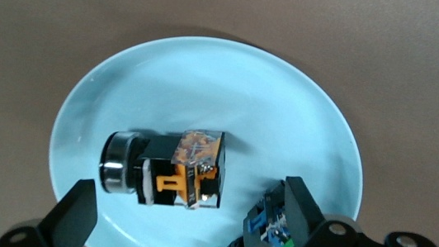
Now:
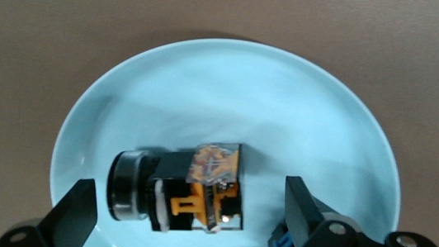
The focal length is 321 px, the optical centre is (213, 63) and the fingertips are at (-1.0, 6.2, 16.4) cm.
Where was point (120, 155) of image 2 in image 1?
[114, 135]
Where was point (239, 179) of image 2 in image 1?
[219, 163]
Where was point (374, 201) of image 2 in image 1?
[340, 191]
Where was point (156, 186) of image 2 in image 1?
[144, 164]
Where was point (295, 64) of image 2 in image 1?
[277, 65]
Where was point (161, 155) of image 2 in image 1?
[150, 137]
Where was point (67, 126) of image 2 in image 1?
[67, 106]
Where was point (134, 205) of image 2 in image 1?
[124, 180]
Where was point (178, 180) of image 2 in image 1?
[164, 160]
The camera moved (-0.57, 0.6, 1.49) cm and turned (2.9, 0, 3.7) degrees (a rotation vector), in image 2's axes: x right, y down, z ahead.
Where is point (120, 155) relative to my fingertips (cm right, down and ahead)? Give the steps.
Match in image 1: (114, 135)
Lens distortion: small
With the camera's turn undone = (114, 135) rotated by (-2.9, 0, -3.7) degrees = (118, 159)
Shift in y = 159 - 155 = 4 px, too small to triangulate
Depth ~ 16.7 cm
Right of the camera = (x - centre x) * depth / focal length = (120 - 213) * 16.7 / 321 = -4.8 cm
Down from the camera = (y - centre y) * depth / focal length = (155 - 63) * 16.7 / 321 = 4.8 cm
Offset = (right, down, depth) - fingertips = (-4.8, 4.8, 16.7) - (-1.0, 6.2, 16.4) = (-3.8, -1.4, 0.3) cm
Between the fingers? maybe
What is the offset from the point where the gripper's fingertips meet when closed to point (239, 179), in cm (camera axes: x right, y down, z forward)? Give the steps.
Match in image 1: (219, 163)
Lens distortion: small
With the camera's turn undone = (219, 163) rotated by (-2.9, 0, -3.7) degrees = (226, 181)
Shift in x = 226 - 239 = -13 px
Pixels from centre = 226 - 213 = 13 px
Depth = (focal length * move right - pixels from centre * move ahead) / shift = (321 * (-0.57) - 13 * 1.49) / (-13) = (-182.97 - 19.37) / (-13) = -202.34 / (-13) = 15.6 cm
Right of the camera = (x - centre x) * depth / focal length = (239 - 213) * 15.6 / 321 = 1.3 cm
Down from the camera = (y - centre y) * depth / focal length = (179 - 63) * 15.6 / 321 = 5.6 cm
Offset = (right, down, depth) - fingertips = (1.3, 5.6, 15.6) - (-1.0, 6.2, 16.4) = (2.3, -0.6, -0.8) cm
Between the fingers? maybe
